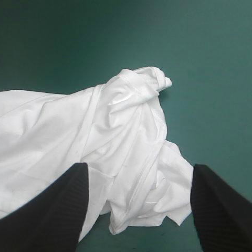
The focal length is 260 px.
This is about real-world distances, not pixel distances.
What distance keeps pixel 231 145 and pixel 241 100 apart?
0.073 m

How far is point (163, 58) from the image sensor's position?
1.412ft

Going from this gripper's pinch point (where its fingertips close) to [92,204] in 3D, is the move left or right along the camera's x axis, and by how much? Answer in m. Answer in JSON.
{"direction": "left", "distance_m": 0.050}

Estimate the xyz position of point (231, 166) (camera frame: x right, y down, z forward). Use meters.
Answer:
(0.156, 0.059, 0.383)

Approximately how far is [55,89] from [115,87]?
0.374 ft

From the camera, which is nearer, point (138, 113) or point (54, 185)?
point (54, 185)

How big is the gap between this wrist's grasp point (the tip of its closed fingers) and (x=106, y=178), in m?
0.224

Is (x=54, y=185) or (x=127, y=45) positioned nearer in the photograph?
(x=54, y=185)

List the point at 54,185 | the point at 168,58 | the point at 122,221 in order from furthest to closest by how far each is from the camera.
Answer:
the point at 168,58 → the point at 122,221 → the point at 54,185

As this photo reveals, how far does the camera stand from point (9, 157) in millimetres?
396

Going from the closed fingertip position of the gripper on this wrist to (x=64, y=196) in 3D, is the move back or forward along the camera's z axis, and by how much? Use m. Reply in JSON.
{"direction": "back", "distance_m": 0.033}

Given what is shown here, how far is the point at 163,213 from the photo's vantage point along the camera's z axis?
1.218 feet

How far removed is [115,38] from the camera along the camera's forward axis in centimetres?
44.4

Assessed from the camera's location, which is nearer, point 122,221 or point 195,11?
point 122,221

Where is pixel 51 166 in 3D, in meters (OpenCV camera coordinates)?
(-0.109, 0.059, 0.390)

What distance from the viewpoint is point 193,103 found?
16.09 inches

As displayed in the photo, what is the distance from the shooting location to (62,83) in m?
0.432

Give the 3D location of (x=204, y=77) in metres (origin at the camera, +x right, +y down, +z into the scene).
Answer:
(0.129, -0.079, 0.417)

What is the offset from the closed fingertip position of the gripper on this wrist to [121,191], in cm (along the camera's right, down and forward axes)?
(-1.3, 5.8, 21.8)

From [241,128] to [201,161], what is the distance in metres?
0.081

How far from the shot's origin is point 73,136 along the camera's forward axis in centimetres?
38.5

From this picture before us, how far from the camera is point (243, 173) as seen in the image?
379mm

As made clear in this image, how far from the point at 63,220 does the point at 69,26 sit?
42.7cm

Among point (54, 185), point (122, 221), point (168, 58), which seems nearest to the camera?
point (54, 185)

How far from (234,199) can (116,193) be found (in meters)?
0.268

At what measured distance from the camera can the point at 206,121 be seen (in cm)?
40.1

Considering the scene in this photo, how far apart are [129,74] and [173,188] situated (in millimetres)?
176
